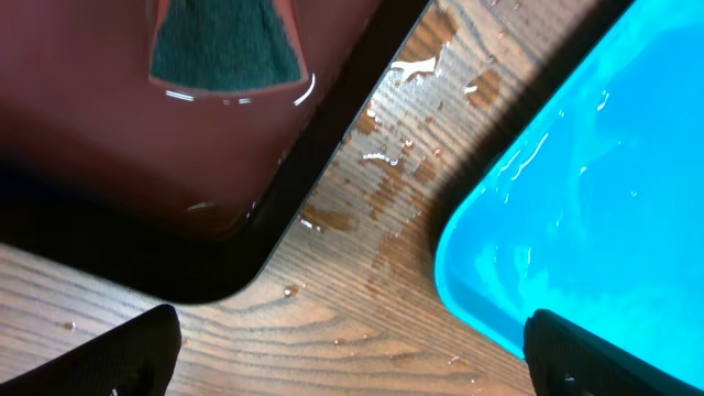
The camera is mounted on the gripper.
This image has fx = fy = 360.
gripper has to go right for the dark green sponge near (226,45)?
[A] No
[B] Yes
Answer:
[A]
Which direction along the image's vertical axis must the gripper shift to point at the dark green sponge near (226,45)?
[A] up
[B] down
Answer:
[A]
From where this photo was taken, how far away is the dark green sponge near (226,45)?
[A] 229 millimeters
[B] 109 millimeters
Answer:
[B]
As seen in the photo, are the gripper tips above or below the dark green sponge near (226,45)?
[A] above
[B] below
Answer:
[B]
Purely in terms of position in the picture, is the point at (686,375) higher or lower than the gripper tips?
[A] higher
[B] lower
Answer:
[B]
